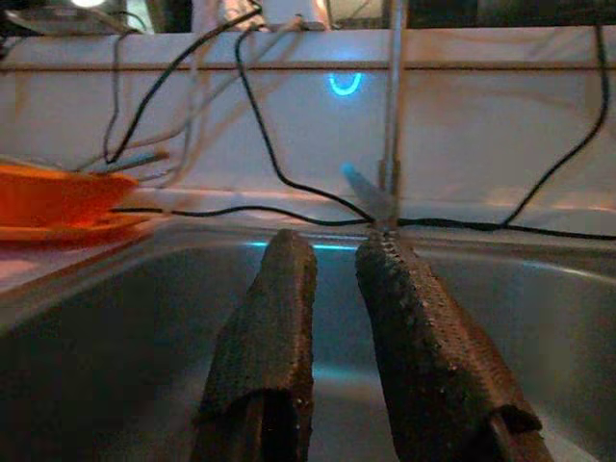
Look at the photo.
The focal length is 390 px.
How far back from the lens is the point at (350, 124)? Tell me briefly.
In camera coordinates, the point at (350, 124) has a depth of 47.8 centimeters.
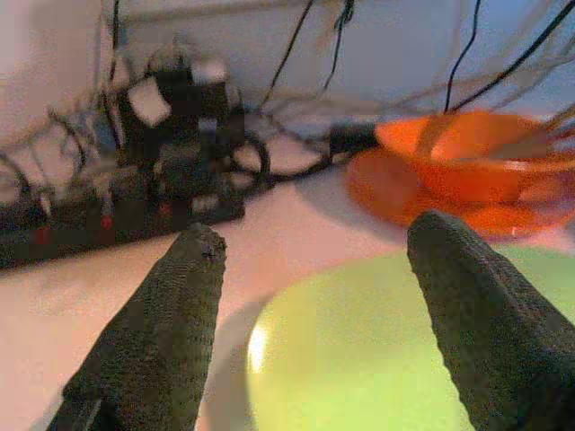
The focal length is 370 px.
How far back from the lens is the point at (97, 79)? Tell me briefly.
In camera coordinates, the point at (97, 79) has a depth of 53.7 centimeters.
